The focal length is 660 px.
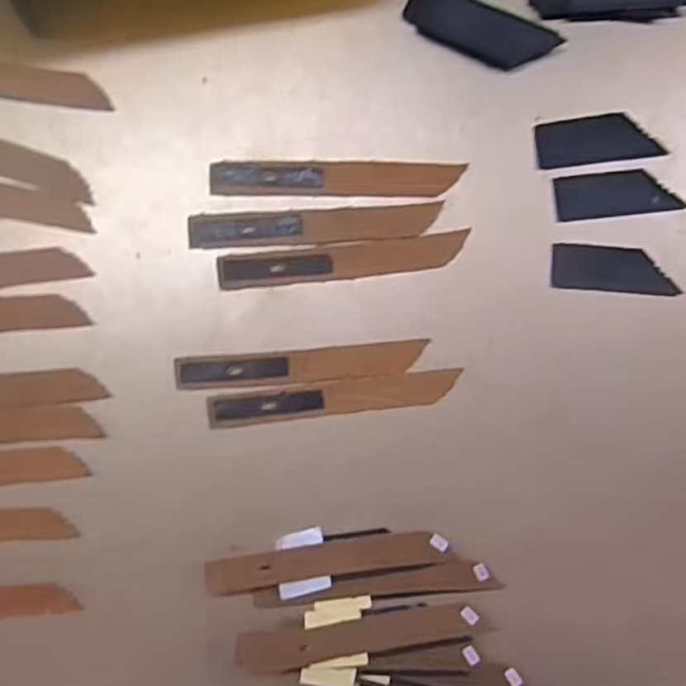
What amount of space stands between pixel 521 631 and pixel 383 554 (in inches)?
3.13

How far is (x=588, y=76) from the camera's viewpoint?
0.346m

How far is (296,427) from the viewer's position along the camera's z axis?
332 mm

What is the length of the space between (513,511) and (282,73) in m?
0.251

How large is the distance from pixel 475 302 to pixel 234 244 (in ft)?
0.410

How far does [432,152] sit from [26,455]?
25.4 cm

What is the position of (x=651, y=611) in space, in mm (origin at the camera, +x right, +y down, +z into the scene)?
(160, 140, 334)

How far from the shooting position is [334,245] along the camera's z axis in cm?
33.8

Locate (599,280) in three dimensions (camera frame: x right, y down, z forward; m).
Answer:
(0.131, -0.030, 0.342)

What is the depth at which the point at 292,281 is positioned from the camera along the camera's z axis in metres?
0.336

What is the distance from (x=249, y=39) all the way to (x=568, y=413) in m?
0.249

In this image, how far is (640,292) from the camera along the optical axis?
34.4 centimetres

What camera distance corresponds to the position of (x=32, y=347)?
329mm

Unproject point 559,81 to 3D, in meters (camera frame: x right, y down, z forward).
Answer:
(0.109, -0.130, 0.347)

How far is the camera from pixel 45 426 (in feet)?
1.067

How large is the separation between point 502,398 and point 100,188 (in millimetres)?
228

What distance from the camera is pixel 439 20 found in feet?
1.138

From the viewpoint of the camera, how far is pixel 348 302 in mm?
337
